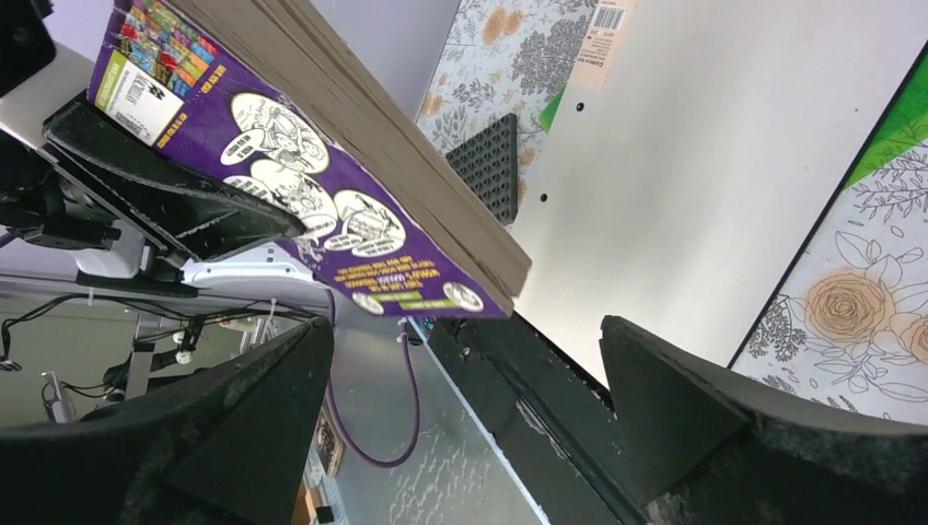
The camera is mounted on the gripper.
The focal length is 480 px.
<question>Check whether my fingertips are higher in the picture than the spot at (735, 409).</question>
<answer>Yes.</answer>
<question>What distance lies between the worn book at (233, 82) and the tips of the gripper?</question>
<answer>It's 0.121 meters.</answer>
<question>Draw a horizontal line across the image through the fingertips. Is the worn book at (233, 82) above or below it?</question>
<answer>In the image, the worn book at (233, 82) is above the fingertips.</answer>
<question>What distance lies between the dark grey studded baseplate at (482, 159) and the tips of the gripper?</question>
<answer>It's 0.438 meters.</answer>
